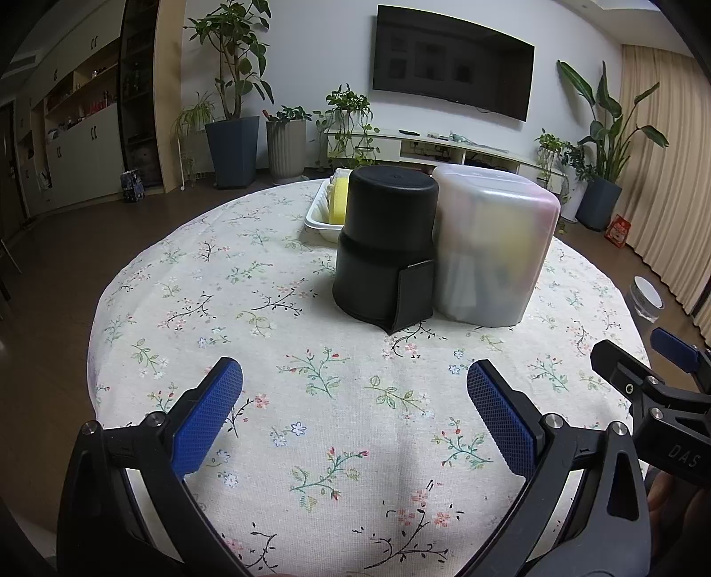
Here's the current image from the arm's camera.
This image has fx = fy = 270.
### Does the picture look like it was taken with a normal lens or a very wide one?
A very wide, fisheye-like lens

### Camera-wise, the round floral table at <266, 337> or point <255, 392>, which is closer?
point <255, 392>

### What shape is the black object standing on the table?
It is roughly cylindrical, with a narrower upper part above a wider base.

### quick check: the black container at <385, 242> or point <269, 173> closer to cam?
black container at <385, 242>

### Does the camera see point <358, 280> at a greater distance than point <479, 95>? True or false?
False

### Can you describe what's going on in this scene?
Gripper jaws with blue pads reach toward a cloth-covered table in a living room. A black container, a frosted translucent container and a white tray with something yellow sit toward the far side of the table. Behind them are a wall-mounted TV, a low white cabinet, several potted plants and a beige curtain.

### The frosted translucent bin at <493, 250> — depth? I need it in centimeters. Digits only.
18.7

